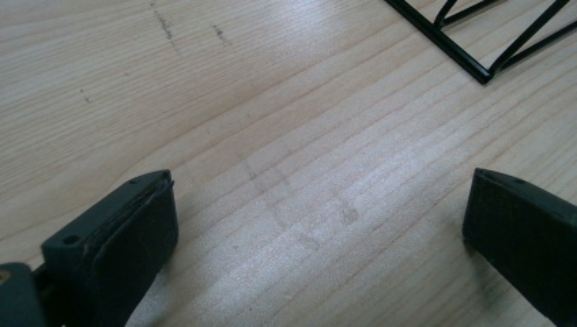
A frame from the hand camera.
Along the viewing direction, how far away is pixel (78, 93) (millimetres)? Reply in plain English. It's 127 mm away.
Could you tell me how far apart pixel (78, 93) and pixel (408, 290) really are (millimetres)? Reply in plain English. Around 150 mm.
Quick check: how far is pixel (181, 146) from pixel (411, 70) (millimetres)? Reply in plain English. It comes to 102 mm.
Given pixel (408, 290) and pixel (23, 108), return the one closer to the camera. Reply in plain English. That's pixel (408, 290).
Is pixel (317, 297) more in the foreground than pixel (181, 146)? Reply YES or NO. YES
Are the camera and pixel (411, 70) separated by more than 200 mm? Reply YES or NO. NO
Pixel (335, 30) — depth (millimetres)? Reply in plain English. 140 mm, roughly.
How much distance lies between pixel (23, 108) and pixel (317, 297), point to point (millimetres)? Reply in plain English. Somewhere around 141 mm.
